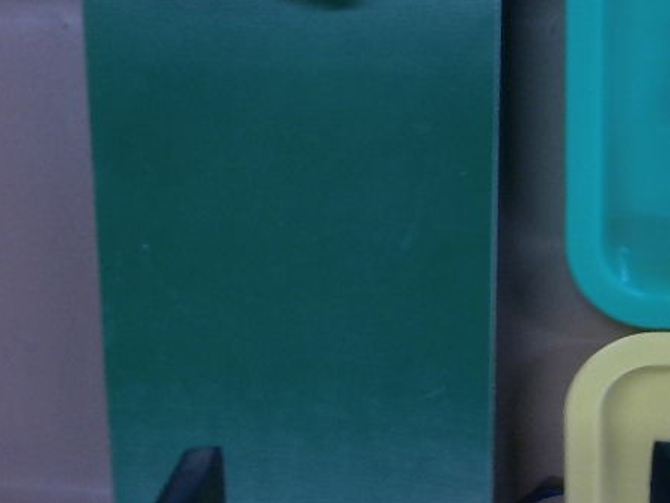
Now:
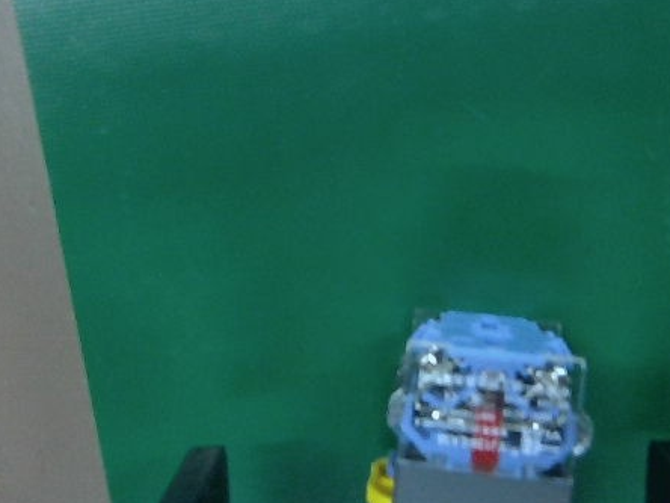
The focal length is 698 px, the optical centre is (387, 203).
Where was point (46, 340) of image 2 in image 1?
[71, 284]
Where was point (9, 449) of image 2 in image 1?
[36, 353]
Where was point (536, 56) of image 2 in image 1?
[371, 169]
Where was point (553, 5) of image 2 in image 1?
[384, 142]
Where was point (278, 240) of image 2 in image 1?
[217, 249]
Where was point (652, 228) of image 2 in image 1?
[425, 273]
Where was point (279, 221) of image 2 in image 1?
[219, 238]
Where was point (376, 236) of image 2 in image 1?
[272, 254]
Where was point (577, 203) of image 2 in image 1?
[385, 253]
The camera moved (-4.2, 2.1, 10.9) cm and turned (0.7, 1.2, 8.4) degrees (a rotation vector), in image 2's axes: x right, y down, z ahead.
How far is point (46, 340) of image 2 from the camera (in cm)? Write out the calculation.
Same point in image 1: (71, 284)
Lens distortion: small
With the camera's turn undone = (71, 284) rotated by (-0.7, -1.2, -8.4) degrees = (69, 340)
Shift in x = 69 - 46 = 23 px
Pixels from centre = 69 - 387 = -318 px
Depth = (focal length * move right - pixels from centre * move ahead) / shift = (698 * (-4.2) - (-318) * 10.9) / 23 = (-2931.6 - (-3466.2)) / 23 = 534.6 / 23 = 23.2 cm
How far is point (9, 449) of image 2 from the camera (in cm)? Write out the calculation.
Same point in image 1: (36, 353)
Lens distortion: small
With the camera's turn undone = (36, 353) rotated by (-0.7, -1.2, -8.4) degrees = (43, 415)
Shift in x = 43 - 9 = 34 px
Pixels from centre = 43 - 387 = -344 px
Depth = (focal length * move right - pixels from centre * move ahead) / shift = (698 * (-4.2) - (-344) * 10.9) / 34 = (-2931.6 - (-3749.6)) / 34 = 818 / 34 = 24.1 cm
